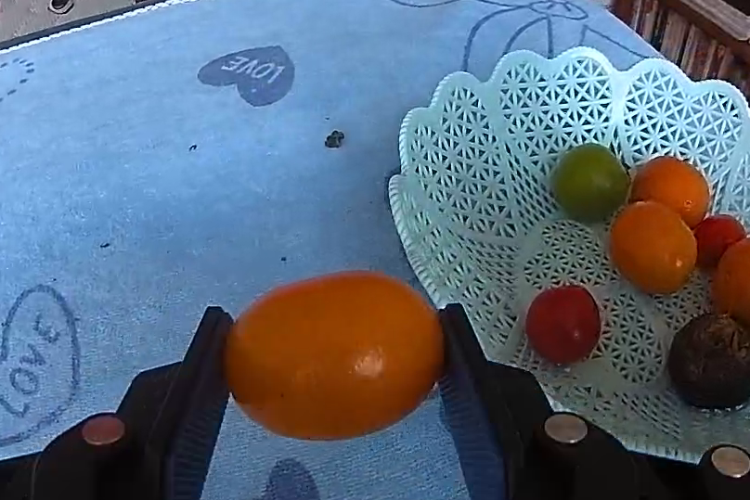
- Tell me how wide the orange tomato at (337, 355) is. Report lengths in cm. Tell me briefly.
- It measures about 4.3 cm.
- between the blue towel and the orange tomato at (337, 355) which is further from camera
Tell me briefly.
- The blue towel is farther.
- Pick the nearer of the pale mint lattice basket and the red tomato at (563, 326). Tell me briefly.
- The red tomato, it seems.
